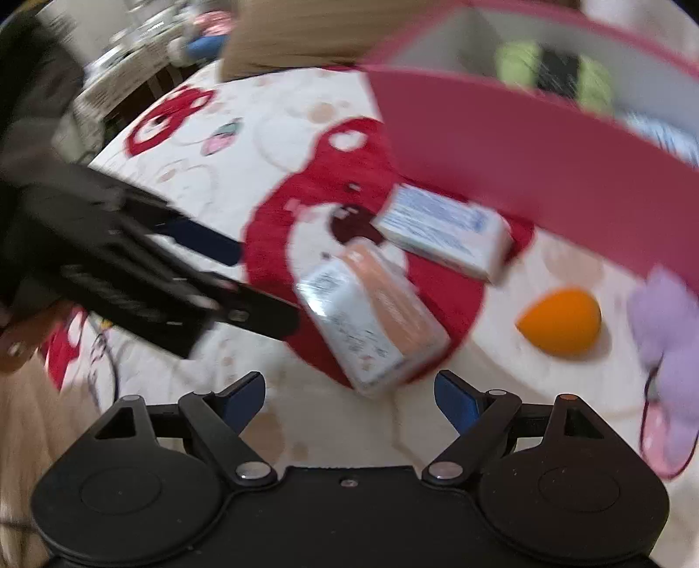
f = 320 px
What's the camera depth reading for the point at (248, 223) in centimeters? Round it. -> Approximately 28 cm.
what is distance of the point at (510, 118) to the camera
Measure in centimeters. Round it. -> Around 14 cm.
Along the viewing direction, how far away is the point at (448, 300) in centimeters? Round it. -> Depth: 20 cm.
Checking: how far is the point at (607, 307) from my camera right now in centimeters? Round it. -> It's about 16 cm away.
